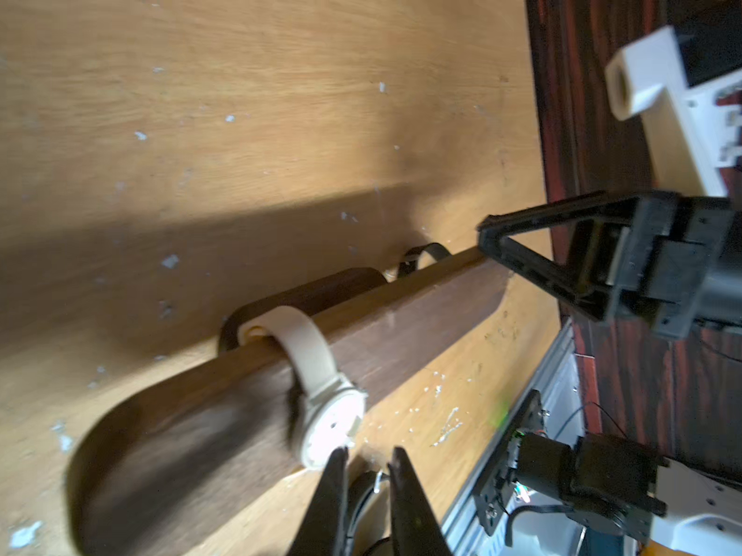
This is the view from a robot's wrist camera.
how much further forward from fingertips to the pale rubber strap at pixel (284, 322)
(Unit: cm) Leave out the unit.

3.1

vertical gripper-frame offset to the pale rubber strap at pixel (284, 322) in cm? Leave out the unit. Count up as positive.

2.7

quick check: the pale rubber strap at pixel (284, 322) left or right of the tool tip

left

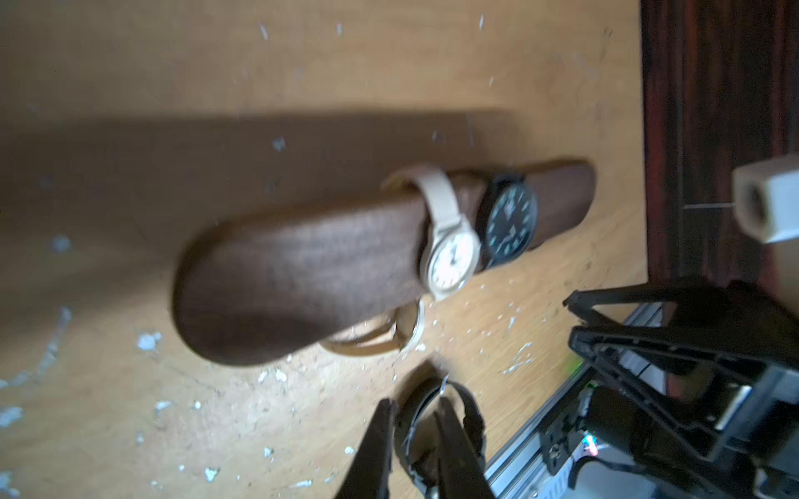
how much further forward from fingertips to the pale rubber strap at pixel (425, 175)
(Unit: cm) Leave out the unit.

5.9

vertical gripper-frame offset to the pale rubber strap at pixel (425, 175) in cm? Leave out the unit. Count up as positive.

6.1

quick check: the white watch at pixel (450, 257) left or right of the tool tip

right

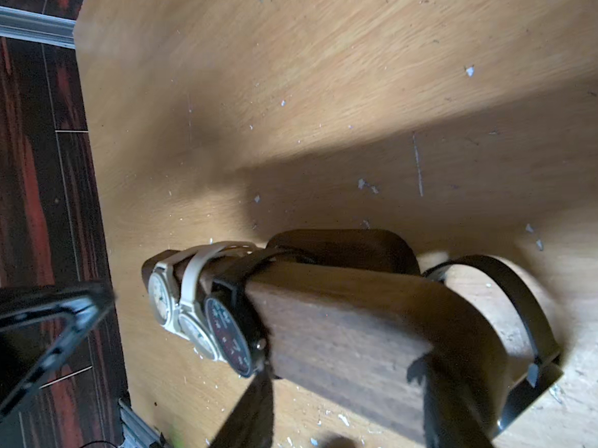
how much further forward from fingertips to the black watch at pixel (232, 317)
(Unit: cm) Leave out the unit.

4.2

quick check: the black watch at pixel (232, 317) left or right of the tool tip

left

